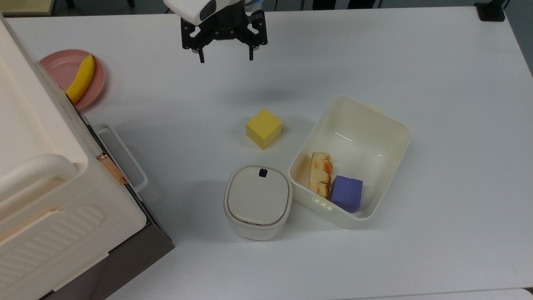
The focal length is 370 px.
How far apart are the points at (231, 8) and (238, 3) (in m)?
0.014
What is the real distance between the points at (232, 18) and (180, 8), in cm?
9.5
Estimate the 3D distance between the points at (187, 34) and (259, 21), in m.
0.123
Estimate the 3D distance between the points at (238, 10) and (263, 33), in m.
0.083
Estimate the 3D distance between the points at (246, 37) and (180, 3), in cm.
16.6
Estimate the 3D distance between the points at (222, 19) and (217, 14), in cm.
1.2
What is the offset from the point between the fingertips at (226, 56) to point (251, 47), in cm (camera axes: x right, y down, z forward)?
4.9, -0.8, -3.3
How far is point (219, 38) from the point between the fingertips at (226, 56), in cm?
6.7
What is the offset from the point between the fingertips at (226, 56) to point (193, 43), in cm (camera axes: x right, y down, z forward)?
-5.2, -0.9, -5.3
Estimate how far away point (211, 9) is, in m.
0.516
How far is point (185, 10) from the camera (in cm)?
50.0
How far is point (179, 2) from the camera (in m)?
0.502
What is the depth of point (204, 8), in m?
0.502
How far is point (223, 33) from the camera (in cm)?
63.2
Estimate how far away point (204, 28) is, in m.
0.617
